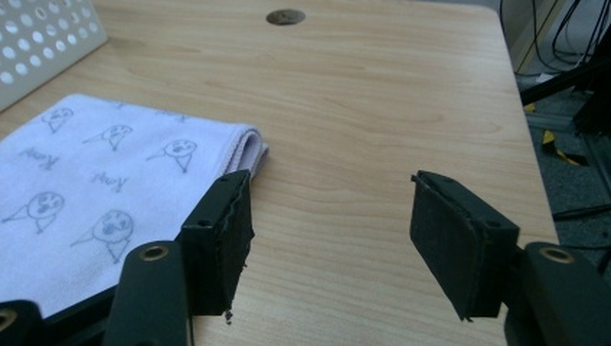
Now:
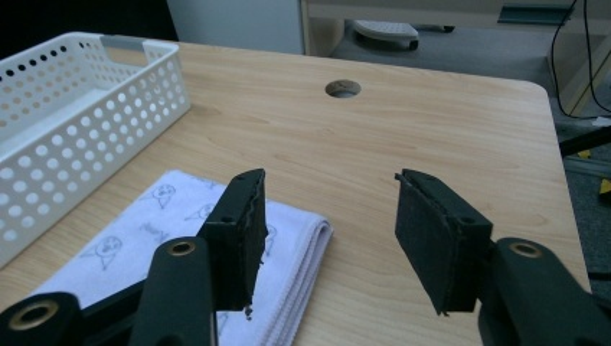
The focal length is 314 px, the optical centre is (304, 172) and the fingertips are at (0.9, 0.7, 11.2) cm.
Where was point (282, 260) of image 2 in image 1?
[202, 174]
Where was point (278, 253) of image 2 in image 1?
[197, 168]
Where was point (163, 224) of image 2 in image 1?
[53, 148]
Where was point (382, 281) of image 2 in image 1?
[325, 197]
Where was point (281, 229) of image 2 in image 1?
[202, 144]
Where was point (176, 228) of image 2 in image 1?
[70, 151]
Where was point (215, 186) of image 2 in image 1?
[124, 106]
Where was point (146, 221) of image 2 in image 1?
[29, 146]
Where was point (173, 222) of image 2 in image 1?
[67, 146]
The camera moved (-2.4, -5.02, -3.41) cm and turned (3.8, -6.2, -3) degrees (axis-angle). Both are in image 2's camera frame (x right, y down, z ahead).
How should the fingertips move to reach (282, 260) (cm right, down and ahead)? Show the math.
Match in image 1: (202, 174)
Lens distortion: small
Without the rotation = (202, 174) rotated by (-3.8, 6.2, 3) degrees = (238, 190)
Parallax in y = 190 - 260 = -70 px
Pixels from centre = 190 - 172 = 18 px
Depth = (focal length × move down - pixels from centre × move ahead) / parallax = (314 × (-5.02) - 18 × (-3.41)) / (-70) = (-1576.28 - (-61.38)) / (-70) = -1514.9 / (-70) = 21.6 cm
Right of the camera = (x - centre x) × depth / focal length = (282 - 304) × 21.6 / 314 = -1.5 cm
Down from the camera = (y - centre y) × depth / focal length = (260 - 172) × 21.6 / 314 = 6.1 cm
From the fingertips = (right, down, depth) - fingertips = (-1.5, 6.1, 21.6) - (0.9, 0.7, 11.2) = (-2.4, 5.4, 10.4) cm
Would closing now pinch that exact spot? no
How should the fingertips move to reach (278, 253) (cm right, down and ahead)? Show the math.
Match in image 1: (197, 168)
Lens distortion: small
Without the rotation = (197, 168) rotated by (-3.8, 6.2, 3) degrees = (233, 184)
Parallax in y = 184 - 253 = -69 px
Pixels from centre = 184 - 172 = 12 px
Depth = (focal length × move down - pixels from centre × move ahead) / parallax = (314 × (-5.02) - 12 × (-3.41)) / (-69) = (-1576.28 - (-40.92)) / (-69) = -1535.36 / (-69) = 22.3 cm
Right of the camera = (x - centre x) × depth / focal length = (278 - 304) × 22.3 / 314 = -1.8 cm
Down from the camera = (y - centre y) × depth / focal length = (253 - 172) × 22.3 / 314 = 5.8 cm
From the fingertips = (right, down, depth) - fingertips = (-1.8, 5.8, 22.3) - (0.9, 0.7, 11.2) = (-2.7, 5.1, 11.1) cm
Would closing now pinch that exact spot? no
